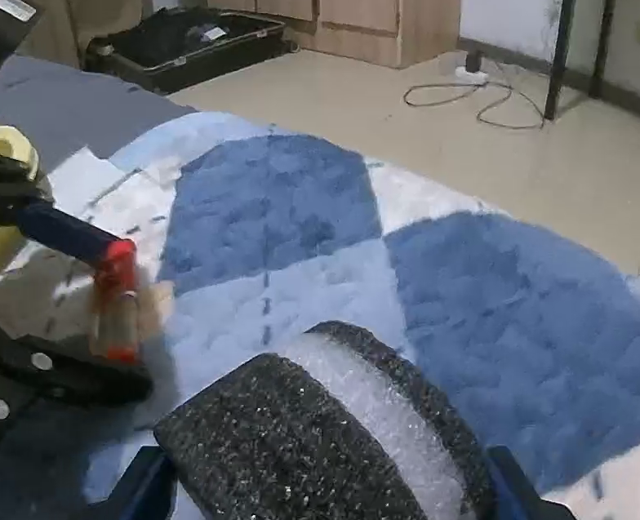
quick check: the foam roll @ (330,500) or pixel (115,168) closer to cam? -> The foam roll @ (330,500)
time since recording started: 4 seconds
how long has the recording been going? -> it's been going for 4 seconds.
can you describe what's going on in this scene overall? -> a gripper is holding a dark, speckled foam block with a white stripe above a bed covered by a blue and white patchwork-style quilt. something with red and dark blue parts is at the left. behind the bed there's a pale floor with wooden cabinets, an open black case and a loose cable.
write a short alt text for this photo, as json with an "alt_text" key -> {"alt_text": "a black and white foam block held over a blue and white checked quilt in a bedroom"}
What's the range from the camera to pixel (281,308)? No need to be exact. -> 0.20 m
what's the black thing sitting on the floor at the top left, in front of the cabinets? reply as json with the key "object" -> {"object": "open suitcase"}
